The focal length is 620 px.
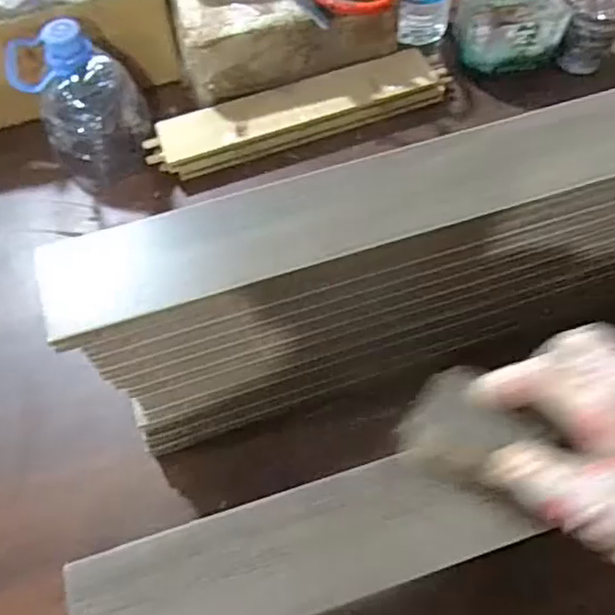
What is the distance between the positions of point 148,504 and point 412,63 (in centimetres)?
49.0

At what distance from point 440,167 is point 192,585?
0.280 m

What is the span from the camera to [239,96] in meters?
0.628

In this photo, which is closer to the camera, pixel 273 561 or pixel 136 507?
pixel 273 561

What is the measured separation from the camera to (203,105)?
0.635 m

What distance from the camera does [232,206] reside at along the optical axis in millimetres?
372

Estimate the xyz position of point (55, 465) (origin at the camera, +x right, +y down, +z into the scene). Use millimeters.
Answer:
(-196, 122, 486)

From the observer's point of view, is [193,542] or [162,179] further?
[162,179]

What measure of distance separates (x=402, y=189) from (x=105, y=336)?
0.659 feet

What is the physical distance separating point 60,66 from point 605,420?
1.665 ft

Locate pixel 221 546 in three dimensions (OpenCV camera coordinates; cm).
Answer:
(-4.6, 12.6, 33.3)

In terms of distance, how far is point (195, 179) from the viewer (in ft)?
1.984

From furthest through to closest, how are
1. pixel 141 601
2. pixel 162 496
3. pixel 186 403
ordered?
1. pixel 162 496
2. pixel 186 403
3. pixel 141 601

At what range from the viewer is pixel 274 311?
38.2cm

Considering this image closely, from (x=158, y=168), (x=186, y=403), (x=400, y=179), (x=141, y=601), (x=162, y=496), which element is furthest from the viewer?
(x=158, y=168)

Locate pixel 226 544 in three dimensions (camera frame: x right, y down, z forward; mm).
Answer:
(-43, 125, 334)

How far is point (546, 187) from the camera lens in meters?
0.397

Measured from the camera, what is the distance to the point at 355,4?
0.565 m

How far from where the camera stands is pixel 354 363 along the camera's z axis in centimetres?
46.0

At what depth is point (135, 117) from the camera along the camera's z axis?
0.594m

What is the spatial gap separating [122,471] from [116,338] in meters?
0.178

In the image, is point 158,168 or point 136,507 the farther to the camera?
point 158,168

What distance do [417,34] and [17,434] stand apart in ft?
1.902
